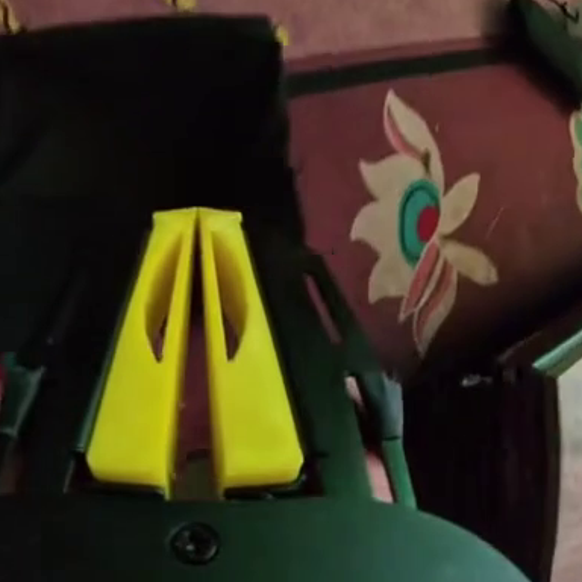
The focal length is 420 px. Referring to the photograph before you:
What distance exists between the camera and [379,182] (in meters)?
0.39

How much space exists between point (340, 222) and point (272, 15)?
20.3cm

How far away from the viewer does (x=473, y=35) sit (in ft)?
1.40

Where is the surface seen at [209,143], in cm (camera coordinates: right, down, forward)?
(-6.5, -12.2, 33.6)

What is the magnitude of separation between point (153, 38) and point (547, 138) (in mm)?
475

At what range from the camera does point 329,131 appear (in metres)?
0.37

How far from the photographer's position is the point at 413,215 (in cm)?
40.7

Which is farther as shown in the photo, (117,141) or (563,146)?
(563,146)

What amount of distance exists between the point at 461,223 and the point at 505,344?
0.494 feet

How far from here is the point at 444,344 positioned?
1.429 ft

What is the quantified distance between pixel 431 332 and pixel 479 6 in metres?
0.39

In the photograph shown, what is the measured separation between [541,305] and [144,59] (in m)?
0.51

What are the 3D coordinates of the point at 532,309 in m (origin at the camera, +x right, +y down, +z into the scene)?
(0.289, 0.031, 0.480)

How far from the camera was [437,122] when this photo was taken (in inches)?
16.18

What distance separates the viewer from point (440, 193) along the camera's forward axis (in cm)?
41.7

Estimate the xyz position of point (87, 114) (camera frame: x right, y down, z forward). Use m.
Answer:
(-0.164, -0.143, 0.300)

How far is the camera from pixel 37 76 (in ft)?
0.92

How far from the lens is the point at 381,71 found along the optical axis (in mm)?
386

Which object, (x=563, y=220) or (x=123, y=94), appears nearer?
(x=123, y=94)

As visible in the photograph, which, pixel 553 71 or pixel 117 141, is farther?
pixel 553 71

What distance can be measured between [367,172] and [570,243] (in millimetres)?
318
